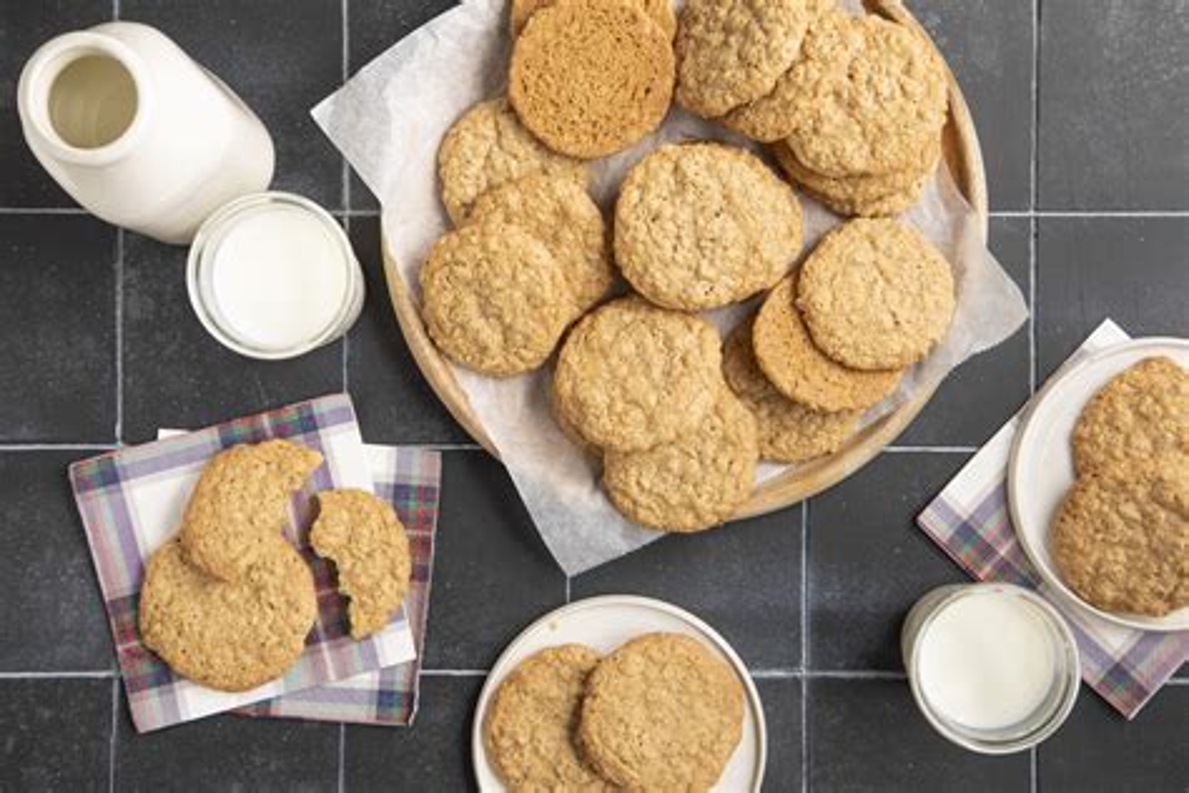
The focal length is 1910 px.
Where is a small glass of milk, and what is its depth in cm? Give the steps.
Location: (992, 666)
Edge pixels: (911, 611), (1064, 718)
Apparent span = √((1064 - 911)² + (718 - 611)²) = 187 px
Actual span ≈ 8.0 cm
Depth = focal length × actual span / apparent span = 1910 × 8.0 / 187 = 81.7 cm
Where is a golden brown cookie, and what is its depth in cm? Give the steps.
Location: (703, 227)
Edge pixels: (615, 229), (801, 222)
Apparent span = √((801 - 615)² + (229 - 222)²) = 186 px
Actual span ≈ 7.4 cm
Depth = focal length × actual span / apparent span = 1910 × 7.4 / 186 = 76.0 cm
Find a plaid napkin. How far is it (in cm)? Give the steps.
Location: (154, 515)
Edge pixels: (159, 442), (294, 691)
Apparent span = √((294 - 159)² + (691 - 442)²) = 283 px
Actual span ≈ 12.3 cm
Depth = focal length × actual span / apparent span = 1910 × 12.3 / 283 = 83.0 cm
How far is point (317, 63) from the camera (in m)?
0.834
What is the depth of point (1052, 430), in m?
0.828
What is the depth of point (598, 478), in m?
0.802
